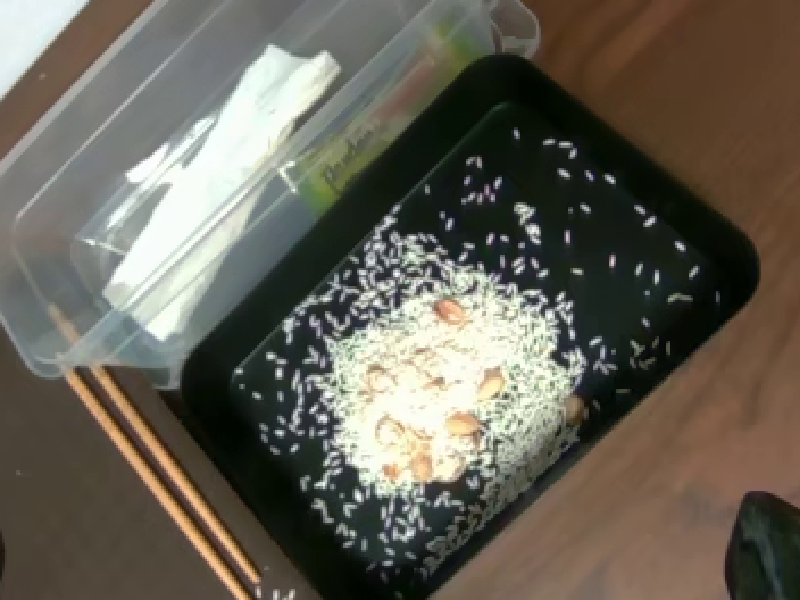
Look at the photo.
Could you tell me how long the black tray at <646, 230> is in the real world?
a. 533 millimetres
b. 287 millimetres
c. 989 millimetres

b. 287 millimetres

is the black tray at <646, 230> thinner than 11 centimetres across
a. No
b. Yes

a. No

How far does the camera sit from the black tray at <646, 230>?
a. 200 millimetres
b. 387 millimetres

b. 387 millimetres

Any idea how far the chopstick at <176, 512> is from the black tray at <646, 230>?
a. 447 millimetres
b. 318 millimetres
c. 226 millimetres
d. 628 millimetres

b. 318 millimetres

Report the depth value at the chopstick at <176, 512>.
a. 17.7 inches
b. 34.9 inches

a. 17.7 inches

